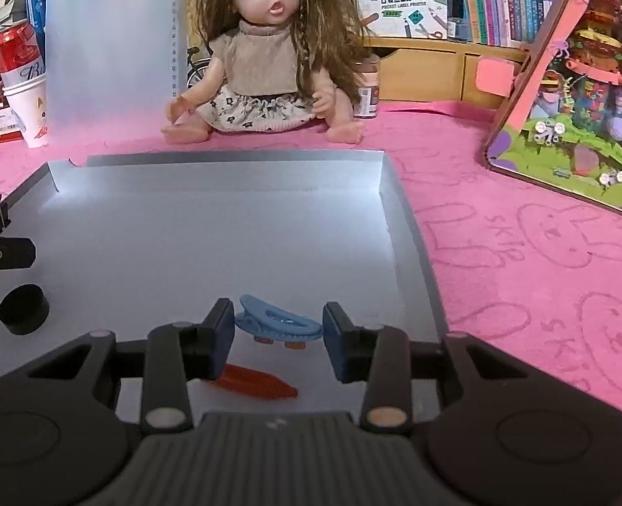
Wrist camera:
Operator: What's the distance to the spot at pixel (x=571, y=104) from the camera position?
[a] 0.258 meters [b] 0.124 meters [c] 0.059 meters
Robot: a
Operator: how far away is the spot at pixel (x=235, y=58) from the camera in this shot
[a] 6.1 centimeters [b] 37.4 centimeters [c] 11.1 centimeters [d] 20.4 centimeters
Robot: b
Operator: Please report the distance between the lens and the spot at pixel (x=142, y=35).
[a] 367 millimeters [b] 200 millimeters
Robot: a
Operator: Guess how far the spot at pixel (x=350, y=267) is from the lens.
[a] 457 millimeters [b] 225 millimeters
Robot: b
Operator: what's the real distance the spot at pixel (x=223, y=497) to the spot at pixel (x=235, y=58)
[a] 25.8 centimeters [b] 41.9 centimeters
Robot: b
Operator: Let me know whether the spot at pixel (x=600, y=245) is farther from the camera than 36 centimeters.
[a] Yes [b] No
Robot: b
